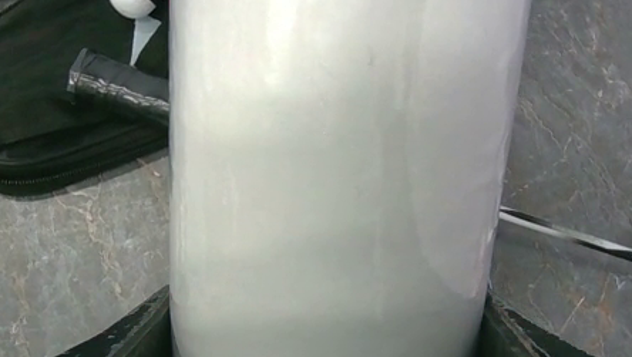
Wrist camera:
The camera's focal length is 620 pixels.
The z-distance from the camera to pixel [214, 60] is 9 cm.
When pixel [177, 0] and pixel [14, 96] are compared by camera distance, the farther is pixel [14, 96].
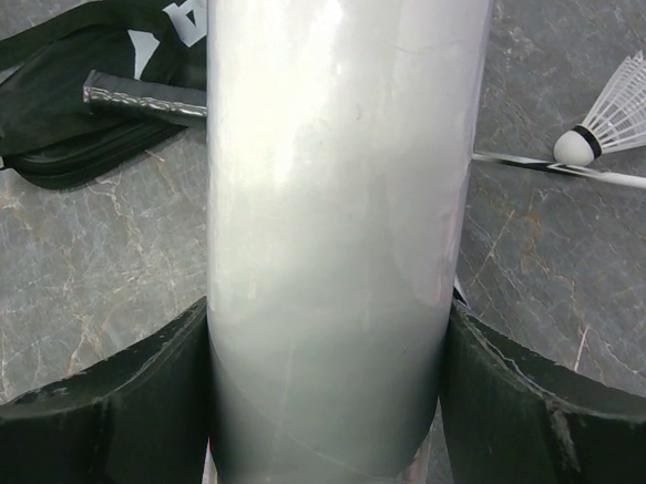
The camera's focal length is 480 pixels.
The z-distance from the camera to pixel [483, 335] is 11 cm.
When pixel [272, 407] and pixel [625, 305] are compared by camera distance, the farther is pixel [625, 305].
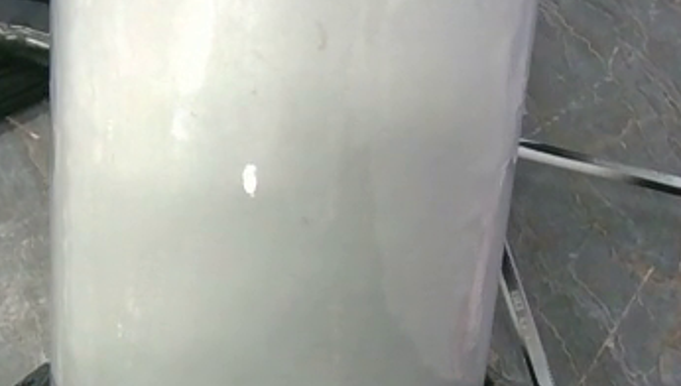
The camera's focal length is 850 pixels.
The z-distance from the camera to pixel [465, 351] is 11 cm.
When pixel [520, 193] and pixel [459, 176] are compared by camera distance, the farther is pixel [520, 193].
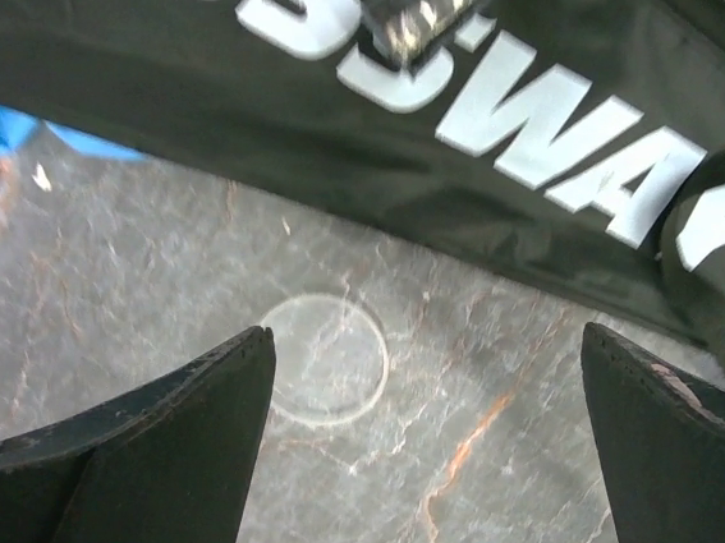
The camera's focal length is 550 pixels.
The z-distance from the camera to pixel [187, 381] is 11 cm.
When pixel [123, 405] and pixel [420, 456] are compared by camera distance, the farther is pixel [420, 456].
